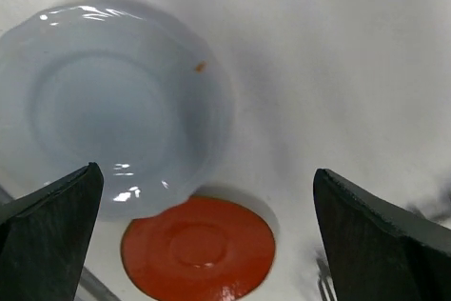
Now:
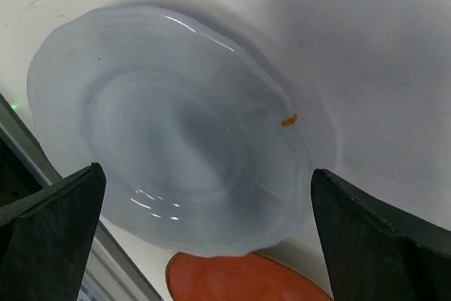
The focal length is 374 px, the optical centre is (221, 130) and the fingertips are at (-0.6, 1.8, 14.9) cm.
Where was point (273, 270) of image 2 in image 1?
[212, 207]
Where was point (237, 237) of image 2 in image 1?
[179, 185]
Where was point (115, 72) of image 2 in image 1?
[60, 61]
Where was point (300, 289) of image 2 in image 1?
[235, 218]
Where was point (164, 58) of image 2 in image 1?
[99, 40]
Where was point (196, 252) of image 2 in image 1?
[147, 214]
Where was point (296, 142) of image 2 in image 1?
[209, 82]
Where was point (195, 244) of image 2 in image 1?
[145, 205]
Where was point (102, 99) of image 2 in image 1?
[47, 90]
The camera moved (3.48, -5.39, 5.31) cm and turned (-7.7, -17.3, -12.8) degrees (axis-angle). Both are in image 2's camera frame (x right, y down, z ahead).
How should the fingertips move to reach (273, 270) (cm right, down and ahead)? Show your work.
Match in image 1: (212, 207)
Lens distortion: small
Corrected for the turn = (212, 207) rotated by (7.7, 17.3, 12.8) degrees = (314, 166)
Parallax in y = 166 - 270 = -104 px
Pixels from centre = 166 - 130 = 36 px
Depth = (focal length * move down - pixels from centre * move ahead) / parallax = (374 * (-5.39) - 36 * 5.31) / (-104) = (-2015.86 - 191.16) / (-104) = -2207.02 / (-104) = 21.2 cm
Right of the camera = (x - centre x) * depth / focal length = (273 - 221) * 21.2 / 374 = 2.9 cm
Down from the camera = (y - centre y) * depth / focal length = (270 - 130) * 21.2 / 374 = 7.9 cm
From the fingertips = (right, down, depth) - fingertips = (2.9, 7.9, 21.2) - (-0.6, 1.8, 14.9) = (3.5, 6.1, 6.3) cm
If I closed now, would that point be between the fingertips? no
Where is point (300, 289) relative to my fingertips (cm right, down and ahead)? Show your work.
Match in image 1: (235, 218)
Lens distortion: small
Corrected for the turn = (235, 218) rotated by (7.7, 17.3, 12.8) degrees = (335, 183)
Parallax in y = 183 - 289 = -106 px
Pixels from centre = 183 - 130 = 53 px
Depth = (focal length * move down - pixels from centre * move ahead) / parallax = (374 * (-5.39) - 53 * 5.31) / (-106) = (-2015.86 - 281.43) / (-106) = -2297.29 / (-106) = 21.7 cm
Right of the camera = (x - centre x) * depth / focal length = (300 - 221) * 21.7 / 374 = 4.6 cm
Down from the camera = (y - centre y) * depth / focal length = (289 - 130) * 21.7 / 374 = 9.2 cm
From the fingertips = (right, down, depth) - fingertips = (4.6, 9.2, 21.7) - (-0.6, 1.8, 14.9) = (5.2, 7.4, 6.8) cm
If I closed now, would that point be between the fingertips? no
